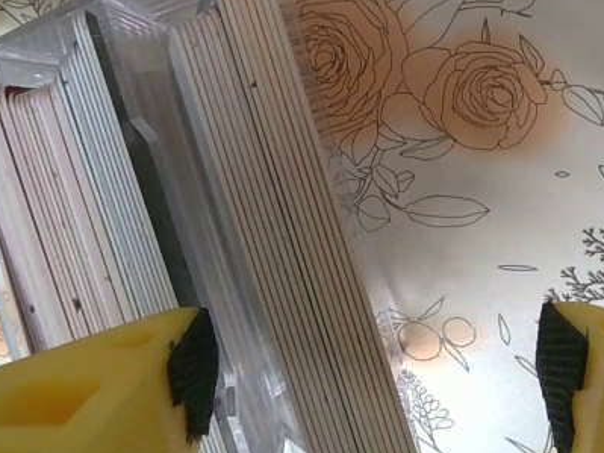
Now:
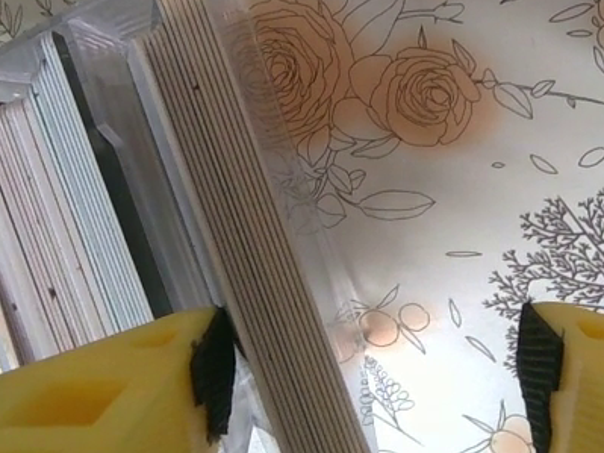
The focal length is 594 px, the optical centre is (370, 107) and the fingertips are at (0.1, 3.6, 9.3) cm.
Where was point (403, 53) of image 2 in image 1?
[463, 47]
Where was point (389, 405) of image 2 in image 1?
[427, 422]
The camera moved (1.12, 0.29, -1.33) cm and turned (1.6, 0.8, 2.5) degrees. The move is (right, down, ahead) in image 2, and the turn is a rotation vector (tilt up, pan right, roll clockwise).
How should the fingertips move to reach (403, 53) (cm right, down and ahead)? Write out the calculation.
Same point in image 1: (463, 47)
Lens distortion: small
With the camera's turn undone = (463, 47) rotated by (-1.6, -0.8, -2.5) degrees = (452, 60)
Shift in x = 452 - 403 = 49 px
Pixels from centre = 452 - 370 = 82 px
Depth = (focal length × move right - pixels from centre × move ahead) / shift = (594 × 1.12 - 82 × (-1.33)) / 49 = (665.28 - (-109.06)) / 49 = 774.34 / 49 = 15.8 cm
Right of the camera = (x - centre x) × depth / focal length = (403 - 370) × 15.8 / 594 = 0.9 cm
Down from the camera = (y - centre y) × depth / focal length = (53 - 107) × 15.8 / 594 = -1.4 cm
Offset = (right, down, depth) - fingertips = (0.9, -1.4, 15.8) - (0.1, 3.6, 9.3) = (0.8, -5.0, 6.5) cm
Between the fingers? no
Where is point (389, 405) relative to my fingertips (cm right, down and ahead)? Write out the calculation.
Same point in image 1: (427, 422)
Lens distortion: small
With the camera's turn undone = (427, 422) rotated by (-1.6, -0.8, -2.5) degrees = (434, 440)
Shift in x = 434 - 389 = 45 px
Pixels from centre = 434 - 370 = 64 px
Depth = (focal length × move right - pixels from centre × move ahead) / shift = (594 × 1.12 - 64 × (-1.33)) / 45 = (665.28 - (-85.12)) / 45 = 750.4 / 45 = 16.7 cm
Right of the camera = (x - centre x) × depth / focal length = (389 - 370) × 16.7 / 594 = 0.5 cm
Down from the camera = (y - centre y) × depth / focal length = (405 - 107) × 16.7 / 594 = 8.4 cm
Offset = (right, down, depth) - fingertips = (0.5, 8.4, 16.7) - (0.1, 3.6, 9.3) = (0.4, 4.8, 7.4) cm
Between the fingers? no
